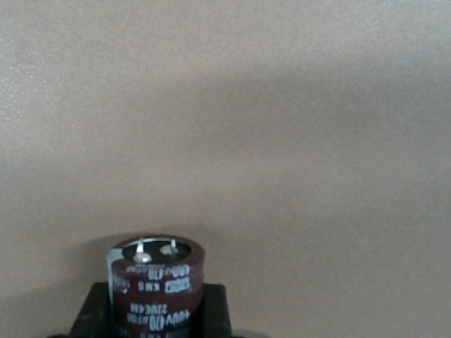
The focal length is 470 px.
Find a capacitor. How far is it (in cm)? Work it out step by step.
Pixel: (152, 319)
Edges: (112, 322), (202, 322)
Size in the image = 202 − 112 = 90 px
Actual size ≈ 2.6 cm
Depth = focal length × actual size / size in the image = 470 × 2.6 / 90 = 13.6 cm
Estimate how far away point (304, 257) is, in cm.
17.5
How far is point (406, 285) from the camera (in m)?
0.18
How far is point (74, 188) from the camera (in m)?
0.17
